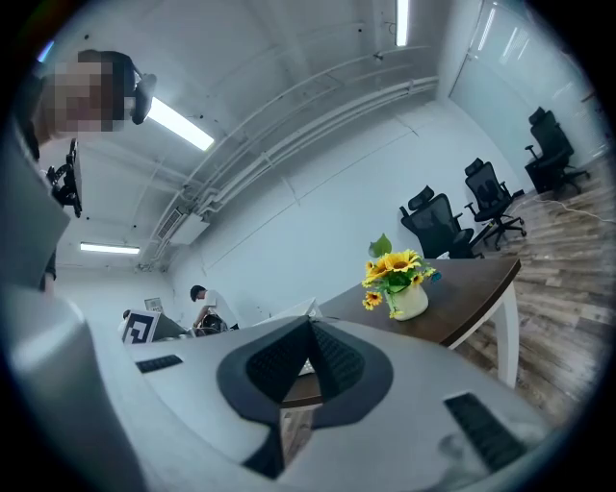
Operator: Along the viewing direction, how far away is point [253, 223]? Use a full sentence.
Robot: The estimated depth of point [253, 223] from the camera is 245.6 cm.
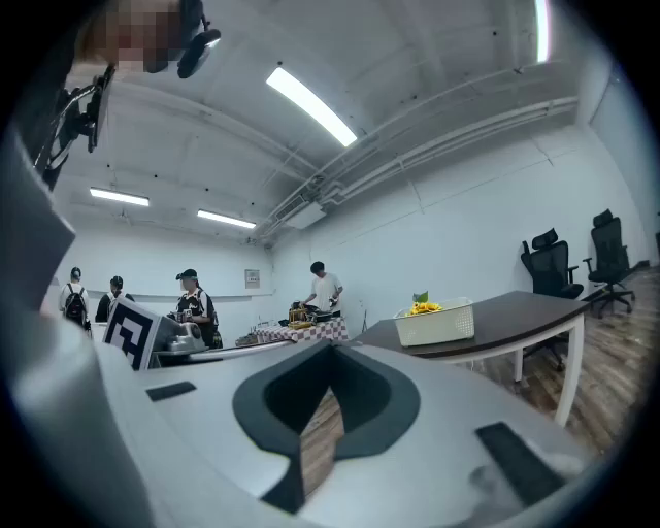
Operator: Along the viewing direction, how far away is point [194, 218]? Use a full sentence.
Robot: The estimated depth of point [194, 218] from the camera is 289.8 cm.
